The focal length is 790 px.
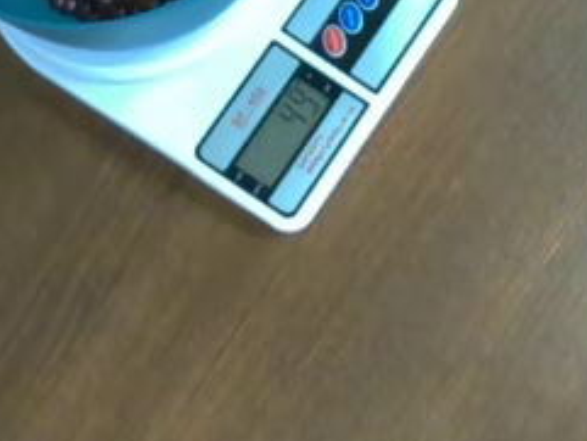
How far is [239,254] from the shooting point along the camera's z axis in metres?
0.386

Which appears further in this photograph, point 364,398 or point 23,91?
point 23,91

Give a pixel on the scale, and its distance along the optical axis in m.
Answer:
(300, 101), 0.380 m

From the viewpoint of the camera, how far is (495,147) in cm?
38.8

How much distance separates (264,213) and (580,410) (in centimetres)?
17.5

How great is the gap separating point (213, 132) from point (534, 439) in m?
0.208

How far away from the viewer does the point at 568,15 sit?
15.69 inches

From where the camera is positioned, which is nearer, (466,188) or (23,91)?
(466,188)

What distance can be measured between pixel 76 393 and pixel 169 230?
88 millimetres

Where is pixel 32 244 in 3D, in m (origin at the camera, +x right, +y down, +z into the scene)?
(-0.126, 0.012, 0.395)

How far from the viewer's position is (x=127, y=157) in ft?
1.315

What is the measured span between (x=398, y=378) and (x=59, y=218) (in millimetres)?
182

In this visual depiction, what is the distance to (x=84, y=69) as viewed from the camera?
0.376 m

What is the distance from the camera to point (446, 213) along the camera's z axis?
1.256 feet

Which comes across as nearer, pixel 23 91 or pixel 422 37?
pixel 422 37

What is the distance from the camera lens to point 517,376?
0.365 meters

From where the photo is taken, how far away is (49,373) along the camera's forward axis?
382 millimetres

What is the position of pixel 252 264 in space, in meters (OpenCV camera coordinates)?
(-0.019, 0.021, 0.385)
